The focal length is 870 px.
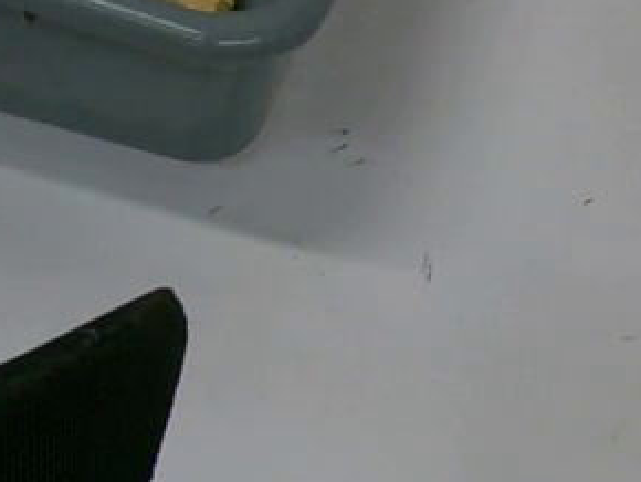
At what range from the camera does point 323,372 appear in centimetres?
44.0

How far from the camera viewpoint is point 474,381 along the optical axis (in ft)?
1.459

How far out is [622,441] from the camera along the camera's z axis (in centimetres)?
43.6

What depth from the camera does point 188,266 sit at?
1.507 feet

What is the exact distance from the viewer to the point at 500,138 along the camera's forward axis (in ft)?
1.699

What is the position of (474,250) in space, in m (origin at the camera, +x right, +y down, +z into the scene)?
(0.086, 0.006, 0.480)

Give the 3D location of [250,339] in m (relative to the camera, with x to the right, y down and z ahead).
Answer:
(-0.033, 0.048, 0.445)

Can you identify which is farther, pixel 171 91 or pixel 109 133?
pixel 109 133

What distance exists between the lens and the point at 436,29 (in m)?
0.551

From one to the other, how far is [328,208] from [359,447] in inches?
5.17

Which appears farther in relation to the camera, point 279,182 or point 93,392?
point 279,182

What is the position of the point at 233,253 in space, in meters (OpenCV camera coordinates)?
(-0.044, 0.006, 0.465)

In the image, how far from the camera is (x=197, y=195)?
18.83 inches

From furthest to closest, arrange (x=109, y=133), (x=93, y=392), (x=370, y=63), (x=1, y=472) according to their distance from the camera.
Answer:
1. (x=370, y=63)
2. (x=109, y=133)
3. (x=93, y=392)
4. (x=1, y=472)

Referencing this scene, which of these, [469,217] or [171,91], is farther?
[469,217]

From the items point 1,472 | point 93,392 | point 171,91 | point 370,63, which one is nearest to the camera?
point 1,472

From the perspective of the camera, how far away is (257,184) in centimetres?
48.5

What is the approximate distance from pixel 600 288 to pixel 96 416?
1.317ft

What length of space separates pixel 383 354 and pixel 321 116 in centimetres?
14.9

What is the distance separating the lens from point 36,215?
464 mm

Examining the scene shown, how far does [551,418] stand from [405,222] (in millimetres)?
133

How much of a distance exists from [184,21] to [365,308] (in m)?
0.179

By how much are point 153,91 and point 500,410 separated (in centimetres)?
23.0
